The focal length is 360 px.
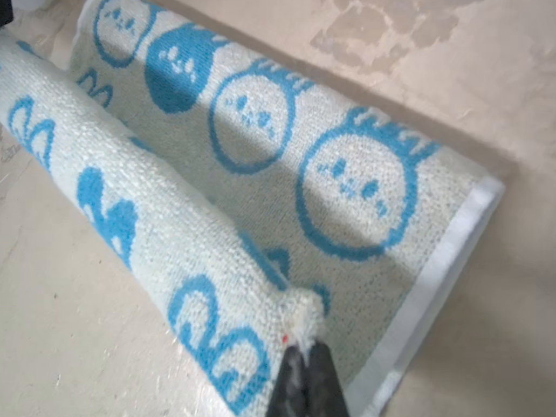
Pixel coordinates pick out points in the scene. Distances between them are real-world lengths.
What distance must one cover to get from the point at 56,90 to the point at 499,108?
0.20 meters

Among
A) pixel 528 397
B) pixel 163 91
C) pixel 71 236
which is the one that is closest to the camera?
pixel 528 397

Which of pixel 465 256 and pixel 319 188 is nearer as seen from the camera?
pixel 465 256

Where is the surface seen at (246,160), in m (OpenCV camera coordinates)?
(-0.014, -0.022, 0.171)

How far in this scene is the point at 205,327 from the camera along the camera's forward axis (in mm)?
123

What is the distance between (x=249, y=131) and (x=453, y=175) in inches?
3.62

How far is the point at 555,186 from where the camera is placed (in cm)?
12.2

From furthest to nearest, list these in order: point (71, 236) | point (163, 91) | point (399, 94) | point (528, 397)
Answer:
1. point (71, 236)
2. point (163, 91)
3. point (399, 94)
4. point (528, 397)

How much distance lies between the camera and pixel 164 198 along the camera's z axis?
14.2 cm

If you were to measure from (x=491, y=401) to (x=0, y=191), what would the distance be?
0.34m

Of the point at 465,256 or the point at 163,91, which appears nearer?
the point at 465,256

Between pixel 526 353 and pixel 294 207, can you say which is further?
pixel 294 207

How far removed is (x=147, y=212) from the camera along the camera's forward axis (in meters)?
0.14

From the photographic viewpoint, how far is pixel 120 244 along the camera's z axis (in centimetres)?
14.9

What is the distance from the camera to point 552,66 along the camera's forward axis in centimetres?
12.7

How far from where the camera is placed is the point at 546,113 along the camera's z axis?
0.13 m

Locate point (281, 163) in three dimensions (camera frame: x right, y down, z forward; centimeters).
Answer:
(0.2, -2.0, 16.2)

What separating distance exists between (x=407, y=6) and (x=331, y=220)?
0.10m

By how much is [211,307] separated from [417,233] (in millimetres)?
75

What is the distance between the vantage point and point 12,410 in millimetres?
234

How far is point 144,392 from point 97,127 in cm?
12.0

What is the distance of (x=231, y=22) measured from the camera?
8.33 inches

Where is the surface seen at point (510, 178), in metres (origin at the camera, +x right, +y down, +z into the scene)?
(0.087, -0.011, 0.129)
